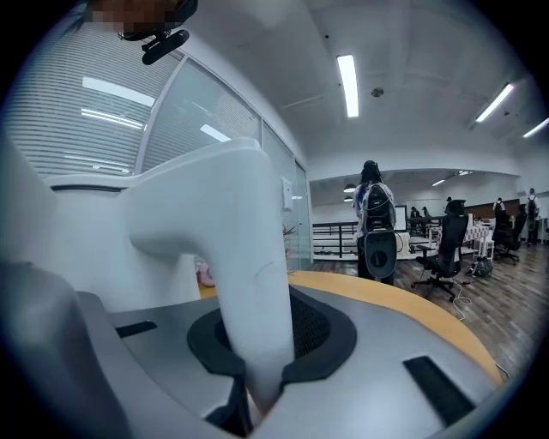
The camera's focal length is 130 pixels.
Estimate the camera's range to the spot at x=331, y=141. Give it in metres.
around 2.891 m

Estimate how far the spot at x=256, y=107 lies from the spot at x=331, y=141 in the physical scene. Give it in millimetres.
around 2406 mm

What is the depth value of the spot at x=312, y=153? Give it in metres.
around 3.135 m

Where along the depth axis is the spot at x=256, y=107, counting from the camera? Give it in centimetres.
around 127.7 cm

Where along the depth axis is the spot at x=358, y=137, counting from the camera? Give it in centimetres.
around 257.5 cm

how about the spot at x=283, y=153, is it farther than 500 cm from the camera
no

